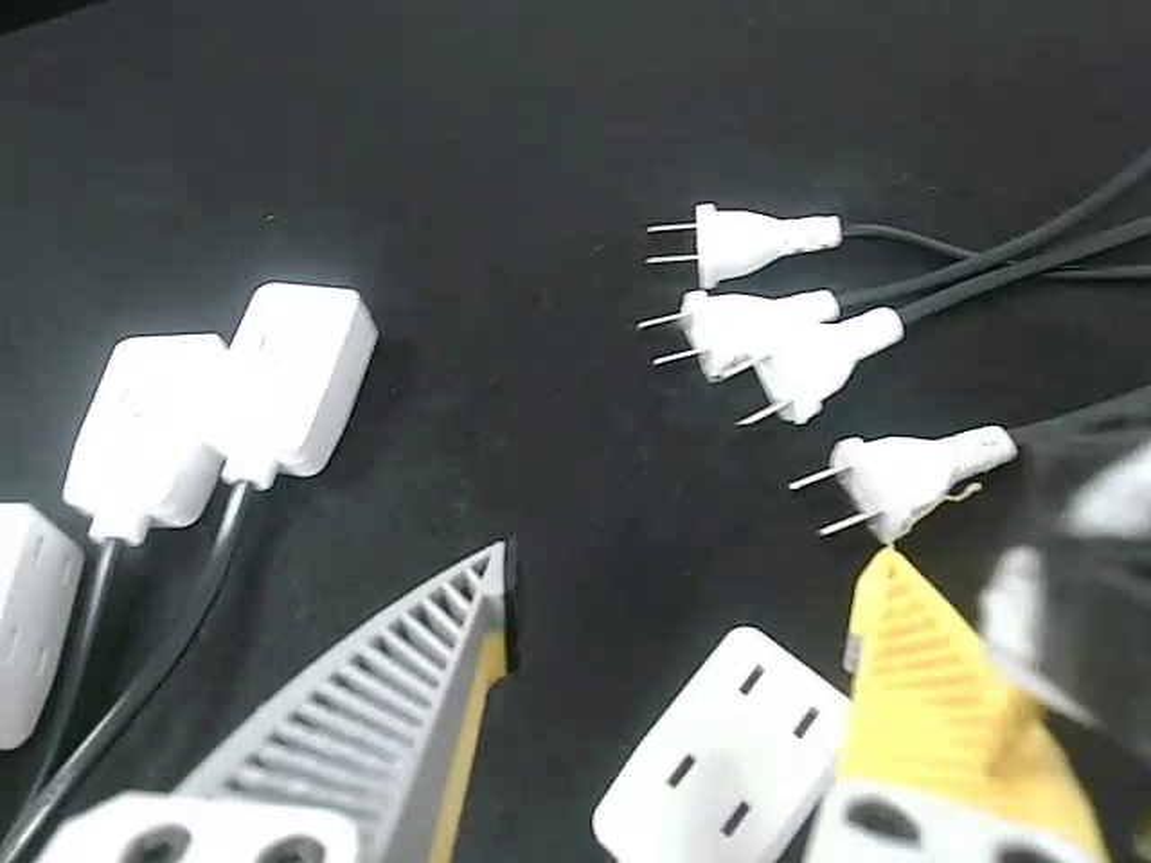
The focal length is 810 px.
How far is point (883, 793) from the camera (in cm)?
7.6
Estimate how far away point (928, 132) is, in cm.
28.8
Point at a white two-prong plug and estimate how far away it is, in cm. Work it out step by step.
Position in the image: (810, 367)
Opposite edges: (745, 425), (875, 309)
Size in the image = √((875 − 745)² + (425 − 309)²) = 174 px
Actual size ≈ 5.1 cm
Depth = focal length × actual size / size in the image = 810 × 5.1 / 174 = 23.7 cm
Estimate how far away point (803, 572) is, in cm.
20.2
